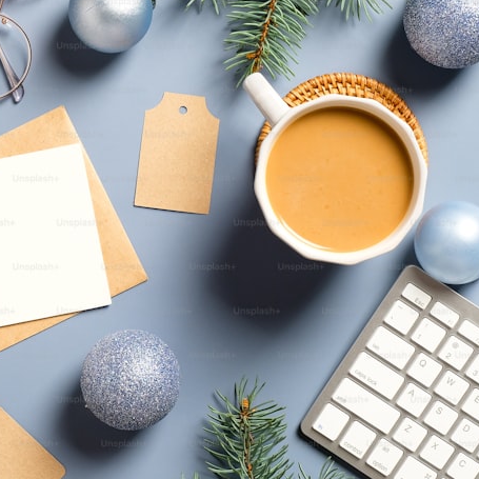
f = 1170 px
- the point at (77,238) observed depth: 0.727 meters.
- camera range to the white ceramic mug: 0.647 meters.
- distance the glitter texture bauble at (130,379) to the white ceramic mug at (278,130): 0.166 meters.
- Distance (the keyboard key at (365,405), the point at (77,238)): 0.206 meters.
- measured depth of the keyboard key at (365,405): 0.720 meters.
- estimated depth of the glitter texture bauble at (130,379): 0.673 meters.
